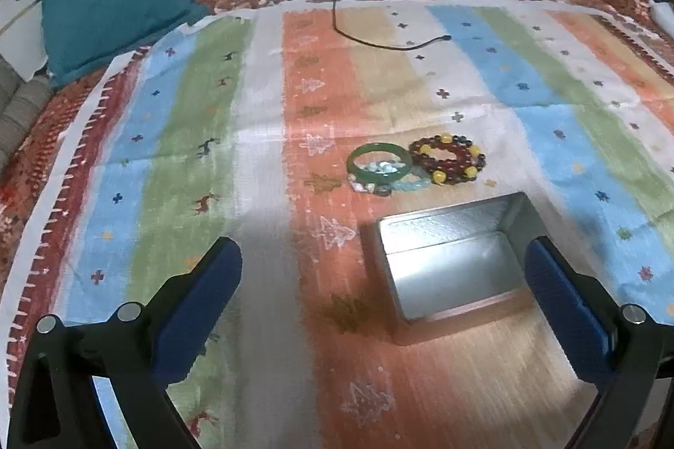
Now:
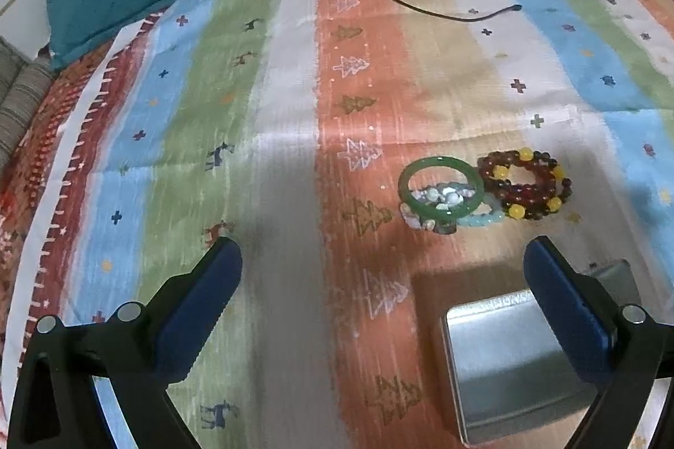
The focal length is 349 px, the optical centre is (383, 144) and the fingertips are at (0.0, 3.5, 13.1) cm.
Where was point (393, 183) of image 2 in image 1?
[343, 163]
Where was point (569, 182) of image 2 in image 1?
[484, 157]
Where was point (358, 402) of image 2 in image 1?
[318, 315]
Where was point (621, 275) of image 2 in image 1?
[530, 219]
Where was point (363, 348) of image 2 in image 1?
[321, 271]
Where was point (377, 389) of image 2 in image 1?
[333, 304]
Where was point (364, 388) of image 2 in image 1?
[323, 304]
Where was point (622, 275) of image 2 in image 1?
[531, 219]
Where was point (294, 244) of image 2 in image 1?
[266, 204]
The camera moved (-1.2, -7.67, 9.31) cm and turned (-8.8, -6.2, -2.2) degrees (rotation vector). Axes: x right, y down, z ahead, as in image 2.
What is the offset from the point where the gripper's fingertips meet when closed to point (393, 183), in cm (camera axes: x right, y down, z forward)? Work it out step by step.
Match in image 1: (343, 163)
Lens distortion: small
Without the rotation = (343, 163) rotated by (8.8, 6.2, 2.2) degrees = (381, 108)
Shift in y = 108 - 183 = -75 px
Pixels from centre = 108 - 144 = -36 px
Depth = (focal length * move down - pixels from centre * move ahead) / shift = (349 * (-7.67) - (-36) * 9.31) / (-75) = (-2676.83 - (-335.16)) / (-75) = -2341.67 / (-75) = 31.2 cm
Right of the camera ~ 1.0 cm
Down from the camera ~ 3.6 cm
Offset = (right, down, depth) - fingertips = (1.0, 3.6, 31.2) - (0.0, 3.5, 13.1) = (1.0, 0.1, 18.1) cm
Between the fingers? no
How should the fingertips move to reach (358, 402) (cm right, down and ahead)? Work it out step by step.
Match in image 1: (318, 315)
Lens distortion: too large to triangulate
Depth ~ 19.1 cm
Right of the camera ~ -1.7 cm
Down from the camera ~ 17.8 cm
Offset = (right, down, depth) - fingertips = (-1.7, 17.8, 19.1) - (0.0, 3.5, 13.1) = (-1.7, 14.3, 6.0) cm
Between the fingers? no
